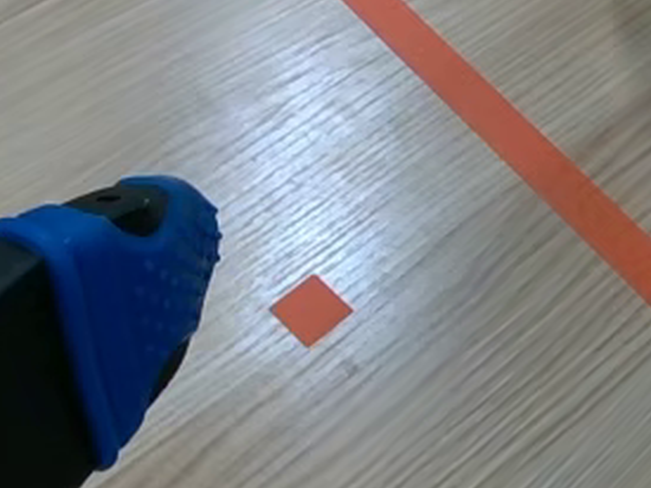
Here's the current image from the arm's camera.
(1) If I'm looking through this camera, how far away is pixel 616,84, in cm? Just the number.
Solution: 35.4
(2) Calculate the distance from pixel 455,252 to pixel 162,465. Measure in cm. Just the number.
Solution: 11.6
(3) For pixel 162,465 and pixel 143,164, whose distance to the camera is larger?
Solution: pixel 143,164
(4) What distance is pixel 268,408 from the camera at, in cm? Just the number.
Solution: 30.2
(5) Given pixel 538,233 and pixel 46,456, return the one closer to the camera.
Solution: pixel 46,456
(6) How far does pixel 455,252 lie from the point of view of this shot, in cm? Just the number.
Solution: 32.3
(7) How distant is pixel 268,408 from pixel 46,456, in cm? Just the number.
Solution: 20.9
